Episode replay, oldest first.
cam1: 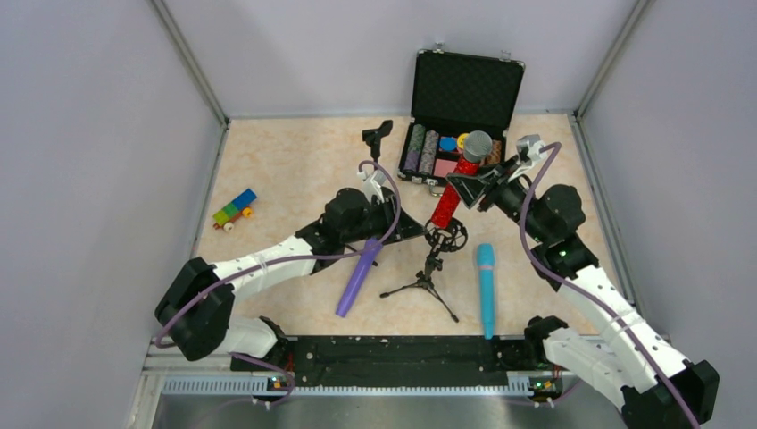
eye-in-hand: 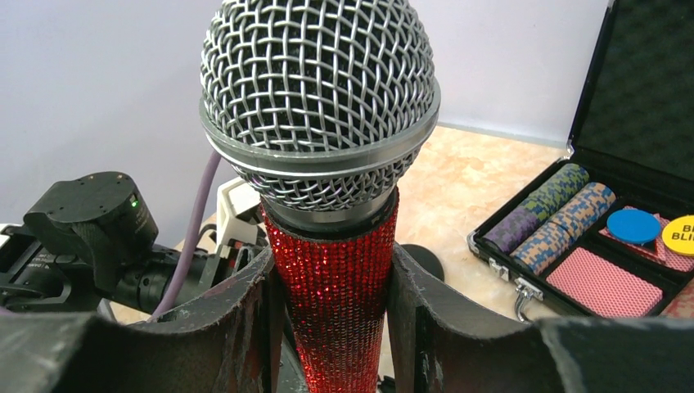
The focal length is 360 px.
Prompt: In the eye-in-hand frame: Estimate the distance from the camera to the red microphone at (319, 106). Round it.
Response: 6 cm

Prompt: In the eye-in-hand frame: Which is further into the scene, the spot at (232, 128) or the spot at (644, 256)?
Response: the spot at (644, 256)

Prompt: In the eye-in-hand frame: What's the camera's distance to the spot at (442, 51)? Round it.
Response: 66 cm

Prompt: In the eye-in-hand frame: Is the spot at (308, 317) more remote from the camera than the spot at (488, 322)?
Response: yes

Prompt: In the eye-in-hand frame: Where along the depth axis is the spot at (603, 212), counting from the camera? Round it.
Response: 44 cm

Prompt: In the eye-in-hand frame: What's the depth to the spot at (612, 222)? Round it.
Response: 43 cm

